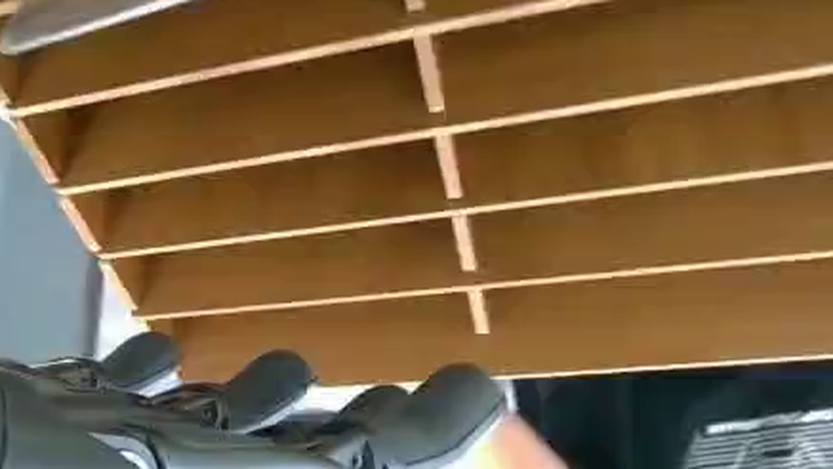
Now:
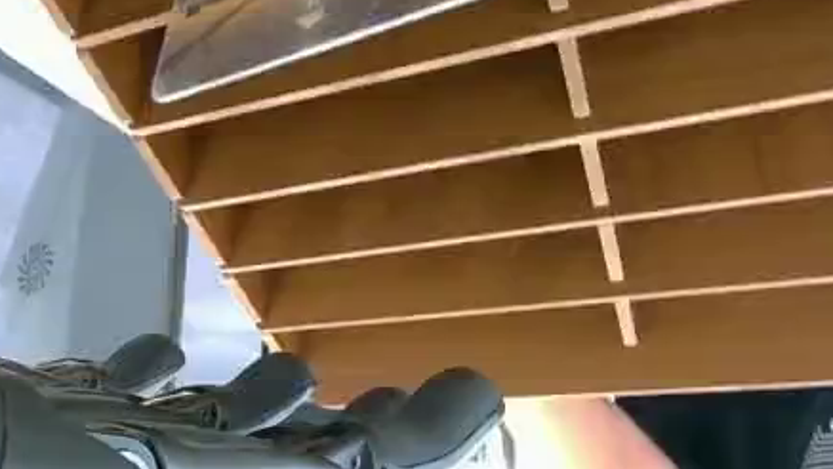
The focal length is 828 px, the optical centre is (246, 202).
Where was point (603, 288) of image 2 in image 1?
[457, 278]
